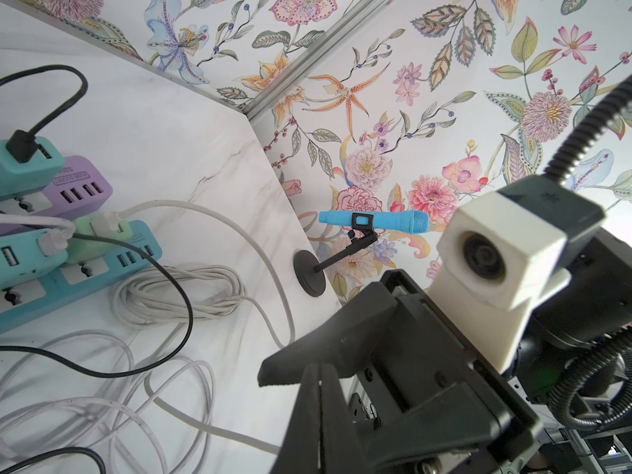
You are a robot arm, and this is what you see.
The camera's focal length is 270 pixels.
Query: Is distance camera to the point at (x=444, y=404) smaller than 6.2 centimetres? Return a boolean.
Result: false
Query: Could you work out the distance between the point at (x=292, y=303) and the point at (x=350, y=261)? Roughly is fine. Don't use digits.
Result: twenty-eight centimetres
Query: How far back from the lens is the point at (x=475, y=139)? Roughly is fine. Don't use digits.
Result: sixty-three centimetres
